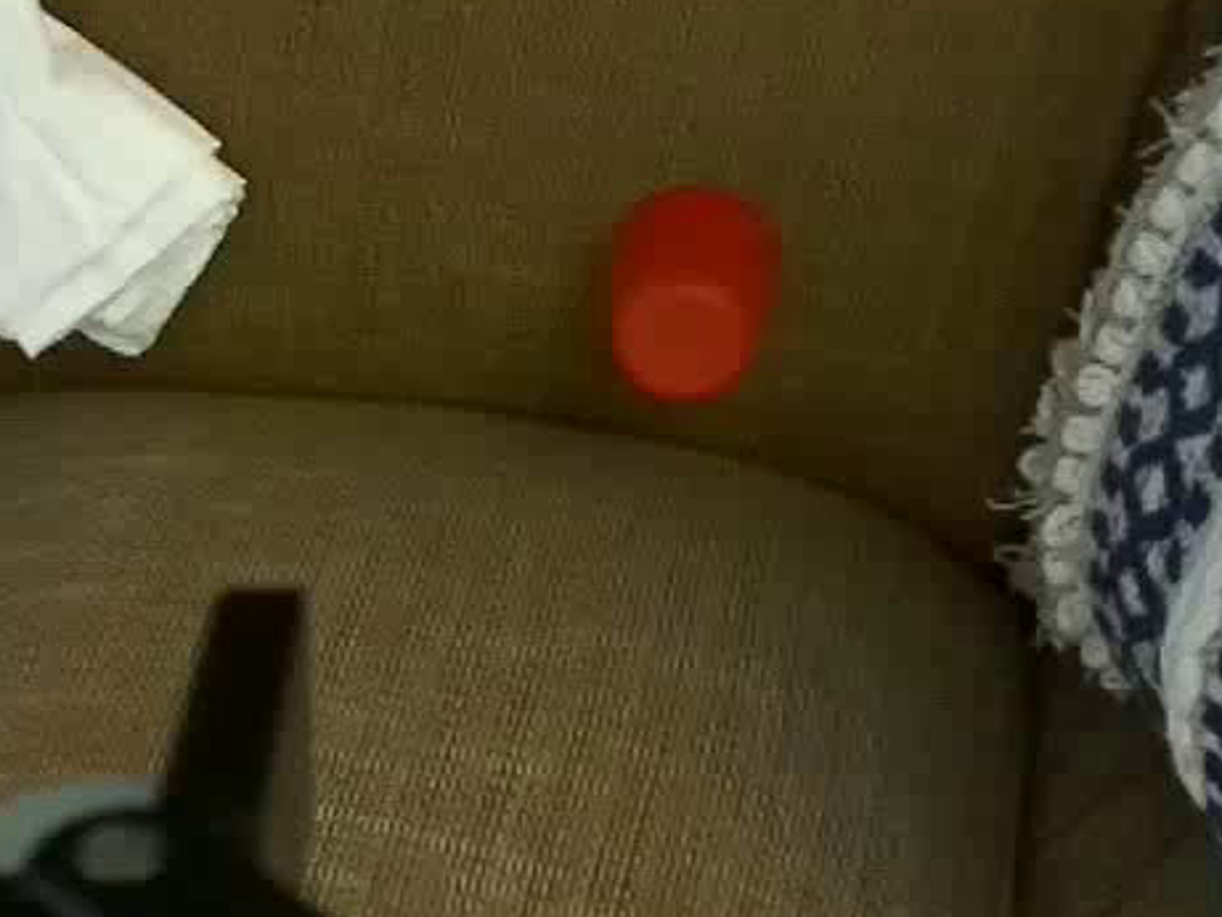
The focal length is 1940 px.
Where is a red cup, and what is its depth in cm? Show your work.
Pixel: (695, 261)
Edge pixels: (614, 290), (770, 299)
Apparent size = √((770 - 614)² + (299 - 290)²) = 156 px
Real size ≈ 6.4 cm
Distance from the camera = focal length · real size / apparent size = 1940 · 6.4 / 156 = 79.6 cm
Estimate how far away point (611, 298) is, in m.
0.877
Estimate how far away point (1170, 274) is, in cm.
73.4
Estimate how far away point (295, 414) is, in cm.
90.7
